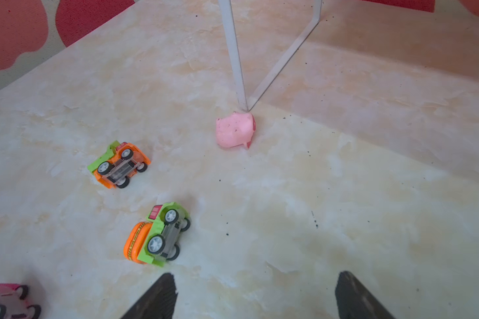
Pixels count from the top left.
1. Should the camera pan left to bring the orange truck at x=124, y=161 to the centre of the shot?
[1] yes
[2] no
1
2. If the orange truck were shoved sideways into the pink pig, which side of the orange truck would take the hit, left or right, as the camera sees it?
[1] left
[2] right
2
